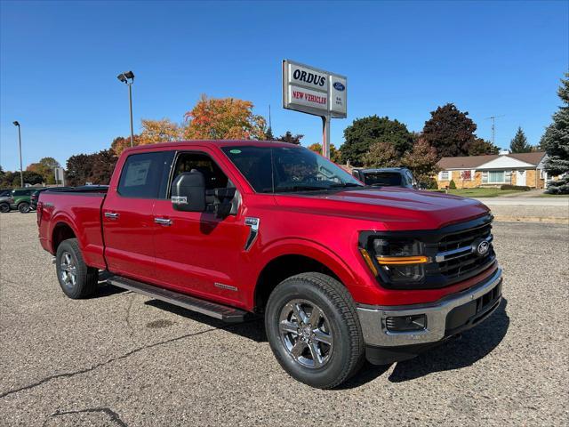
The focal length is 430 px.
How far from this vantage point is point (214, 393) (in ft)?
10.5

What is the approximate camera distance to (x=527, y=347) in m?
3.92

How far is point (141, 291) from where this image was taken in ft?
14.6

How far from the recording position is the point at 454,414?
2.87 metres

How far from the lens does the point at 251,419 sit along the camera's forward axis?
2865 mm

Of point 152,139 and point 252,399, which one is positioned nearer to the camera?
point 252,399

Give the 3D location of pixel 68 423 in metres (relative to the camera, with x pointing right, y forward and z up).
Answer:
(-1.44, 2.86, -1.40)

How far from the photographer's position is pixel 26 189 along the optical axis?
31.6 m

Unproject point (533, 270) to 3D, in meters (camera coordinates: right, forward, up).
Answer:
(3.98, 6.86, -0.92)

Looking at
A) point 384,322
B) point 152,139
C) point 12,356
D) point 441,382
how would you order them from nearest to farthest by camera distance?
point 384,322 → point 441,382 → point 12,356 → point 152,139

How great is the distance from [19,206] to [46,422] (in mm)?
33339

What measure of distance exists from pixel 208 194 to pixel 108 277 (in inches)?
88.5

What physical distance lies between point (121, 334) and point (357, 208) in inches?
116

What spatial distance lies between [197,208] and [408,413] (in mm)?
2195

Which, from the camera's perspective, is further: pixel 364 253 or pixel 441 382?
pixel 441 382

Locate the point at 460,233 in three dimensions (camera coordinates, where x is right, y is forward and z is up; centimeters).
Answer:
(126, 307, -14)

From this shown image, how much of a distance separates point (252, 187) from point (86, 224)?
280 cm

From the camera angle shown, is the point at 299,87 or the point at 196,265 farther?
the point at 299,87

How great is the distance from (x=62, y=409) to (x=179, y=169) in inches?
92.6

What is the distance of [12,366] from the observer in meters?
3.77

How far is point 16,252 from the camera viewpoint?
10531mm

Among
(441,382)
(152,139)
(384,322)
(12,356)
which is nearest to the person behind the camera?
(384,322)

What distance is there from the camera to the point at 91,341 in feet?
14.2
